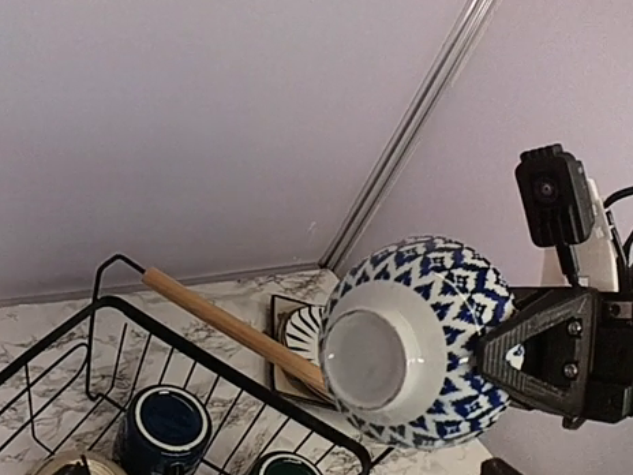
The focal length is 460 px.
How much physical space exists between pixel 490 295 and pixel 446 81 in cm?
68.1

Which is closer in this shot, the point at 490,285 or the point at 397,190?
the point at 490,285

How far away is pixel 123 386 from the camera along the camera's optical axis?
508 mm

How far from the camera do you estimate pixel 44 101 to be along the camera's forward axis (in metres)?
0.408

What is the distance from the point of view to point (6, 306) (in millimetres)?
503

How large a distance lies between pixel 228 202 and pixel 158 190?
129 millimetres

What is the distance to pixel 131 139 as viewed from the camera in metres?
0.512

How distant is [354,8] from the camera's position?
0.584 m

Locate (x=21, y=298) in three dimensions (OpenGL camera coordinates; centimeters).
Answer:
(-39.5, -7.9, -52.6)

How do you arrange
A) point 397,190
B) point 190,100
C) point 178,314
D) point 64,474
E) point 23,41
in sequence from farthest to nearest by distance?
point 397,190
point 178,314
point 190,100
point 23,41
point 64,474

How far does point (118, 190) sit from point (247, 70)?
0.224 meters

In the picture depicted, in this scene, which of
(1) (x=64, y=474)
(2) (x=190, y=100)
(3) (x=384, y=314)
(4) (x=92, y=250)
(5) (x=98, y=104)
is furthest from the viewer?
(4) (x=92, y=250)

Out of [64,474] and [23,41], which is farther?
[23,41]

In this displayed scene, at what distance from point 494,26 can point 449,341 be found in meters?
0.722

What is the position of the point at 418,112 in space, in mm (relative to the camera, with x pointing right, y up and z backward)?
(189, 229, -817)

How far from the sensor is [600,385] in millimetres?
197

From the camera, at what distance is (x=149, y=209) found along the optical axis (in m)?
0.600

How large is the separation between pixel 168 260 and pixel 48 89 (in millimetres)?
344

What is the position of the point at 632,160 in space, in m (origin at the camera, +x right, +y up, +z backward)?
(0.479, 0.119, -0.582)

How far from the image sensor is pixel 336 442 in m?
0.411

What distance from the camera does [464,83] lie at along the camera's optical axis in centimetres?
77.1

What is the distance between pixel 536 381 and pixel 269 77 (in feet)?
1.658

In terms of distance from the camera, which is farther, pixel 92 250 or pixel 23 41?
pixel 92 250
